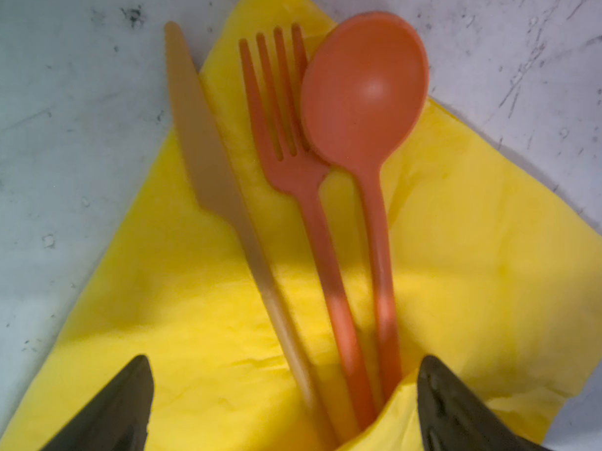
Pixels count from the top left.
[request] Is the tan knife located at the right of the gripper, in this picture? Reply YES or NO.
[reply] NO
[request] The orange spoon seen at (367, 71) vs the orange fork, closer to tool tip?
[reply] The orange fork — that one's closer.
[request] depth from camera for the tan knife
[reply] The depth is 10.8 centimetres.
[request] In the camera on the hand, the tan knife is how much up or down from the gripper center line?
[reply] Estimate: 4.4 centimetres up.
